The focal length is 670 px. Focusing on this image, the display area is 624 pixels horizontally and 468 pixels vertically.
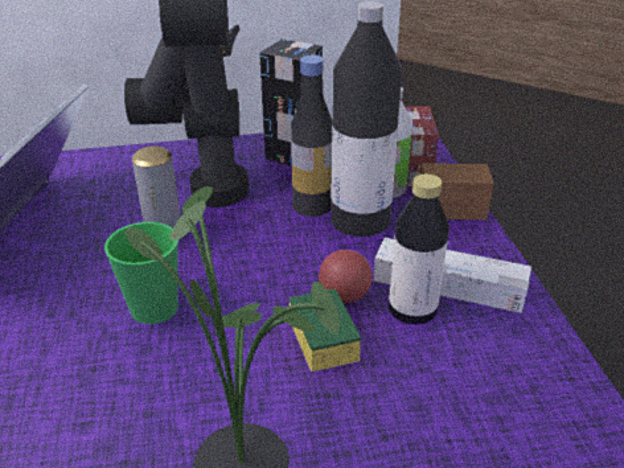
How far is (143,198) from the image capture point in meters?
0.912

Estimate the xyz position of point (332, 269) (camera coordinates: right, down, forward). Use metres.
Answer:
(0.025, 0.043, 0.814)

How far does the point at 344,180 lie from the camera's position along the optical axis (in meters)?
0.926

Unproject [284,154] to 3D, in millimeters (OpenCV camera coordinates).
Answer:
(-46, -134, 1131)

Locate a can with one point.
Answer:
(156, 185)

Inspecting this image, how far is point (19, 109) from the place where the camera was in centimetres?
139.7

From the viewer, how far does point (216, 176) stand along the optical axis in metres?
1.022

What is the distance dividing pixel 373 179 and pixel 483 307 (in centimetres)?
22.3

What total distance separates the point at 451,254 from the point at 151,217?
1.341 ft

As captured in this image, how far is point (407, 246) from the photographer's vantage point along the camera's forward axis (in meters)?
0.756

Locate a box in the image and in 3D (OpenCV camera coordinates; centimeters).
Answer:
(469, 278), at (19.4, 5.5, 83.0)

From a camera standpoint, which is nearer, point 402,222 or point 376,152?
point 402,222

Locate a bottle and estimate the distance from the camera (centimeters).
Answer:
[365,127], 87.0 centimeters

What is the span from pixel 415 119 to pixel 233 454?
0.657 meters

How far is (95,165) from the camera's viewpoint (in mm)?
1146

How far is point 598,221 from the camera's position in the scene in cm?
229.9

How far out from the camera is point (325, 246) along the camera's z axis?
94.9cm

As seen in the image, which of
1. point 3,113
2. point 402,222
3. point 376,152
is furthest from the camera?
point 3,113

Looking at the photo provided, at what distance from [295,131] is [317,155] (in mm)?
46

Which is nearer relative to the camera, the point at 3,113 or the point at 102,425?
the point at 102,425
